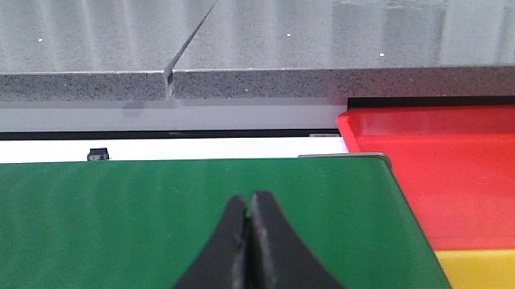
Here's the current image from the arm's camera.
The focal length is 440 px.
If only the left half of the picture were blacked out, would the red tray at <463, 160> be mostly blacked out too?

no

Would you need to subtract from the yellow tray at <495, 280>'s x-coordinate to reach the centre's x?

yes

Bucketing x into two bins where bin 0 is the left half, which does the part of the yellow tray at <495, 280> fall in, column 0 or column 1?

column 1

